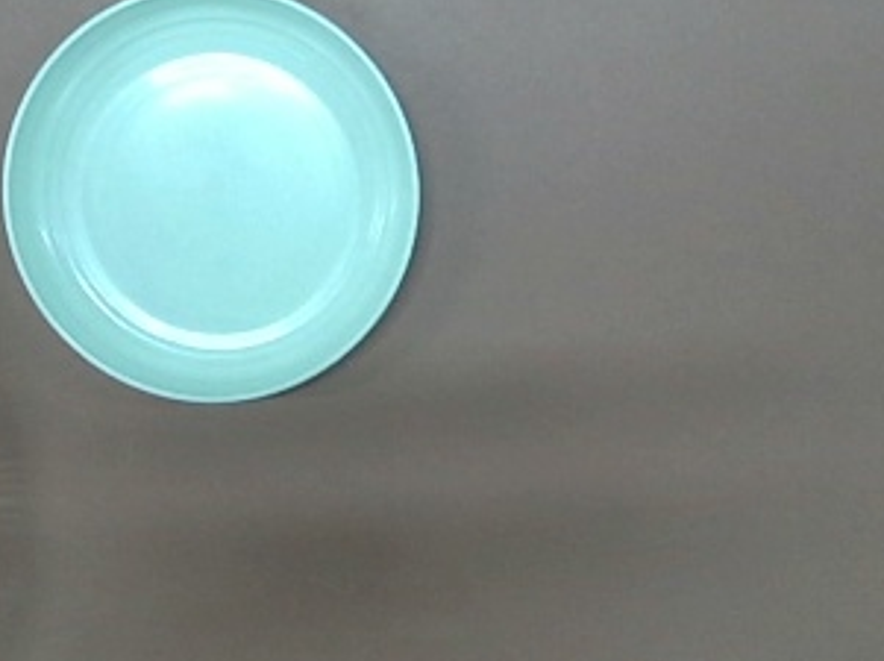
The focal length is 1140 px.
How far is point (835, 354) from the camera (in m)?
0.554
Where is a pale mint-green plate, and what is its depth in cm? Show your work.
Location: (212, 168)
Opposite edges: (63, 44), (358, 339)
Span in pixels = √((358 − 63)² + (339 − 44)²) = 417 px
Actual span ≈ 19.8 cm
Depth = focal length × actual span / span in pixels = 1140 × 19.8 / 417 = 54.1 cm
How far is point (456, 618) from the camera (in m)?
0.579
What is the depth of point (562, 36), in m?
0.545
